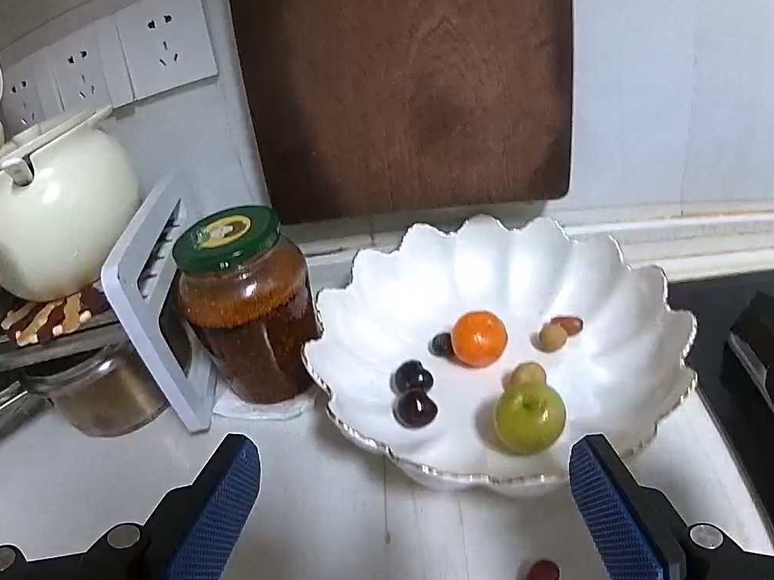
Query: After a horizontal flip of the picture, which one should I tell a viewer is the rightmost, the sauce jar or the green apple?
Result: the sauce jar
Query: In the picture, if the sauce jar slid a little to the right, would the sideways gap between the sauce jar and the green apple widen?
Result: no
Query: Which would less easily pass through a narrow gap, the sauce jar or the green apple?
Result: the sauce jar
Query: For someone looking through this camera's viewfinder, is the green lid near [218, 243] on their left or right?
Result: left
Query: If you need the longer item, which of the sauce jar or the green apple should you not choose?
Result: the green apple
